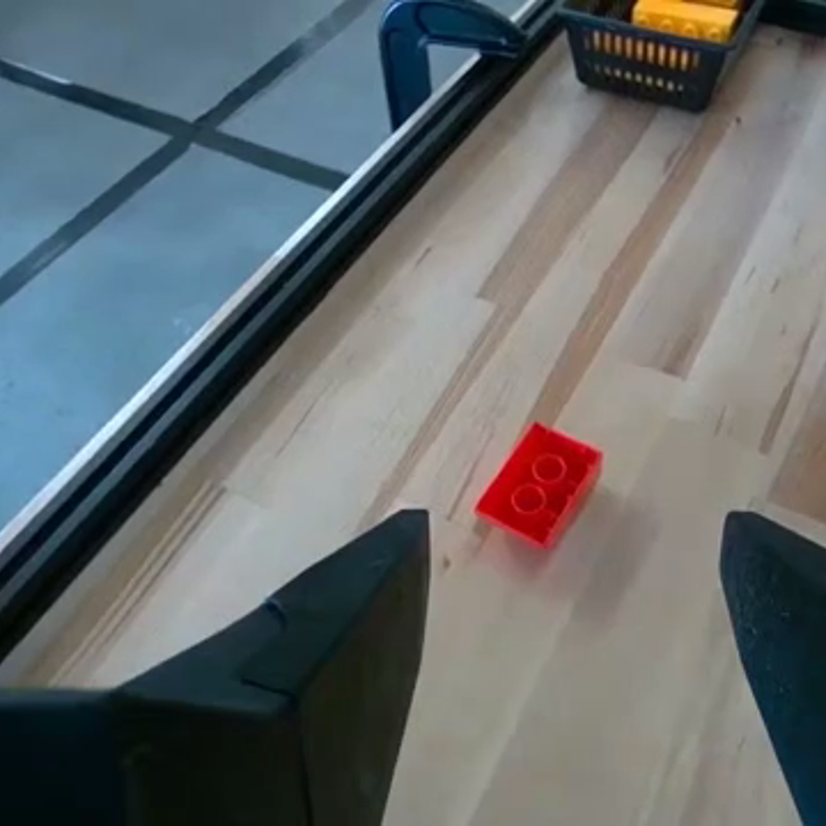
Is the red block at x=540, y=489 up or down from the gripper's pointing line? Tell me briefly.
You'd move down.

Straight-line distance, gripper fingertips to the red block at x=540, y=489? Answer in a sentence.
From the end effector fingertips to the red block at x=540, y=489 it is 0.181 metres.

